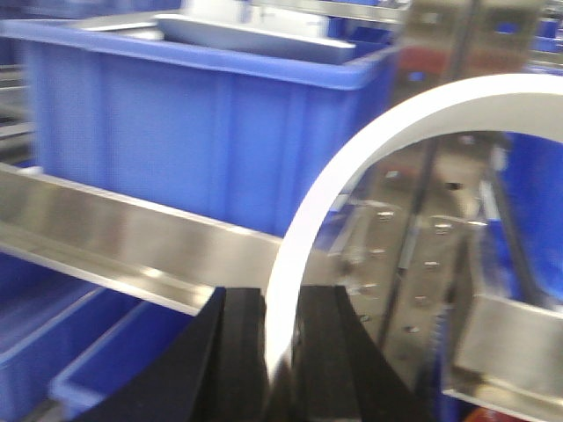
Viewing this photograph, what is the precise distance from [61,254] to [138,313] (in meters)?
0.459

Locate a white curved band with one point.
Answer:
(352, 149)

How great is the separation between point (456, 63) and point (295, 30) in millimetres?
144

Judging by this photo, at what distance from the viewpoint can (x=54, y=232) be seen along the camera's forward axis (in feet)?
1.513

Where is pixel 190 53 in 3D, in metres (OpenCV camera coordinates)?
(-0.066, -0.112, 0.352)

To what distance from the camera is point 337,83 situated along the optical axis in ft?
1.083

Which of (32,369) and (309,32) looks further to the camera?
(32,369)

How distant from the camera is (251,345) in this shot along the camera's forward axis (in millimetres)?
92

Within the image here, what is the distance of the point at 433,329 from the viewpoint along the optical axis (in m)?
0.505

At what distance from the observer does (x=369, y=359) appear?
0.271 feet

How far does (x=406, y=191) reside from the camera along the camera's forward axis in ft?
1.440

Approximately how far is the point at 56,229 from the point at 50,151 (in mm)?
83

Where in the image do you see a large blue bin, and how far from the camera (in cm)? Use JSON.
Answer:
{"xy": [193, 132], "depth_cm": 39.5}

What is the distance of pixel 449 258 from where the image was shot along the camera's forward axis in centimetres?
46.2

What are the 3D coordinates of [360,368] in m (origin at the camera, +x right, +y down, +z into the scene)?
(0.016, 0.033, 0.080)

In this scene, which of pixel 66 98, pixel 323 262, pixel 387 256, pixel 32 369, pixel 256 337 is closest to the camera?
pixel 256 337

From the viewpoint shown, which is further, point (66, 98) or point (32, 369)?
point (32, 369)

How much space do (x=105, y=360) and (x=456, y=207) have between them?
0.677 meters

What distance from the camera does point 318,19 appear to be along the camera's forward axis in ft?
1.175
